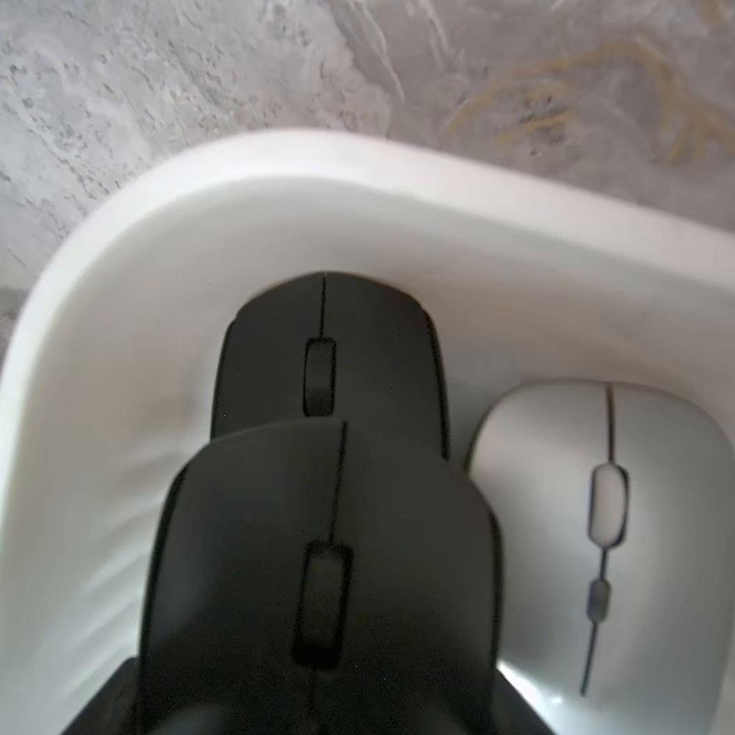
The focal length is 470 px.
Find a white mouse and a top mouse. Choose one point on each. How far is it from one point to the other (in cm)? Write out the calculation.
White mouse: pixel (634, 622), depth ≈ 9.6 cm
Top mouse: pixel (331, 343), depth ≈ 10.6 cm
Gap across the image ≈ 8.3 cm
Depth gap = 10.6 - 9.6 = 1.0 cm
Distance = √(gap across the image² + depth gap²) = √(8.3² + 1.0²) = 8.4 cm
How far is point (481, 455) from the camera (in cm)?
10.7
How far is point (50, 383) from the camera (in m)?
0.079
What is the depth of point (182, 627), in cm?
7.2
